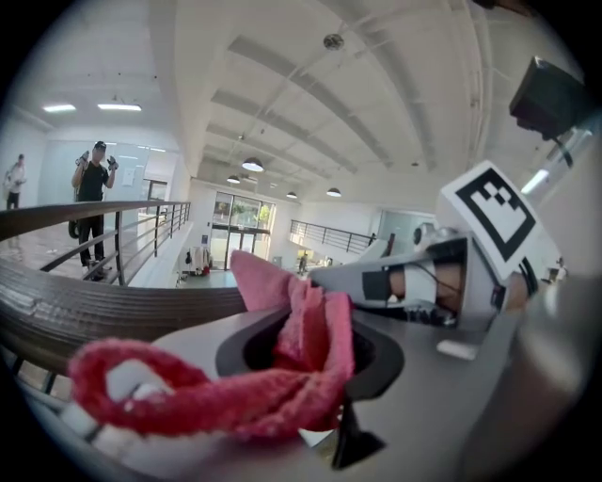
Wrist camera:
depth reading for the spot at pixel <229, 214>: 6.61 meters
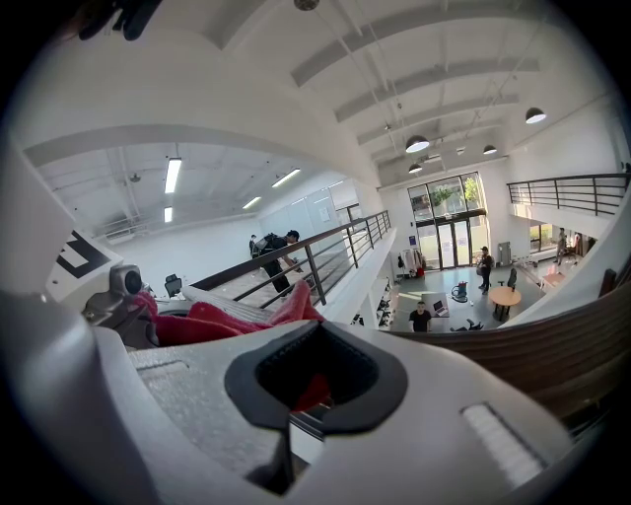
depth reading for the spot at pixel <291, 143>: 1.53 meters
